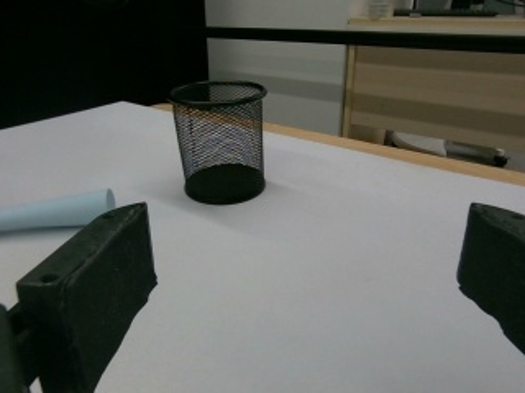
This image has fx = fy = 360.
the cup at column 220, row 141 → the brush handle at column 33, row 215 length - 164mm
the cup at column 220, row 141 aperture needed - 76mm
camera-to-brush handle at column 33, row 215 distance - 290mm
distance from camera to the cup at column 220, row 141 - 309mm
